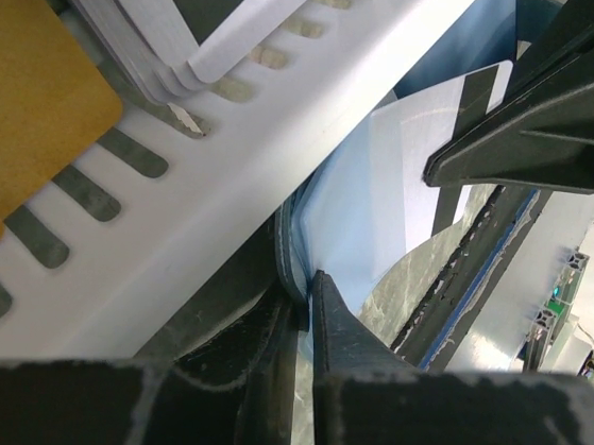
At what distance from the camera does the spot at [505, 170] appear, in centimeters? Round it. I'd estimate 17 centimeters.
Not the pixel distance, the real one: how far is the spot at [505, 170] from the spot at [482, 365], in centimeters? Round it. Approximately 41 centimeters.
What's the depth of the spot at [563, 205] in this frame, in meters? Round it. I'd estimate 0.49 meters.
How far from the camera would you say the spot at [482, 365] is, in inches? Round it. The spot at [482, 365] sits about 20 inches away.
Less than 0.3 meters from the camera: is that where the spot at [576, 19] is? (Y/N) Y
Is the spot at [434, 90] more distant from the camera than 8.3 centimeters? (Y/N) Y
